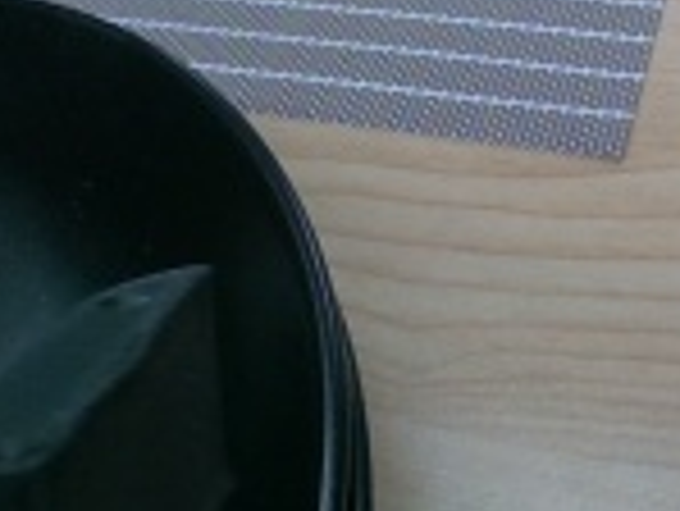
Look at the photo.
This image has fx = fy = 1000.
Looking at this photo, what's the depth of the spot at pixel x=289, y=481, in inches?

4.9 in.

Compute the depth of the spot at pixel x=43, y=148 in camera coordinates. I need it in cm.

19.1 cm.

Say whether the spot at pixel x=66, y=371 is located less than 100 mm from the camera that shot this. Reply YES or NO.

YES.

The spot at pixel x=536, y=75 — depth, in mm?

219 mm.

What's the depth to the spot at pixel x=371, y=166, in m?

0.212 m.

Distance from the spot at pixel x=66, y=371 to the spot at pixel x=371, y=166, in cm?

13.8 cm.

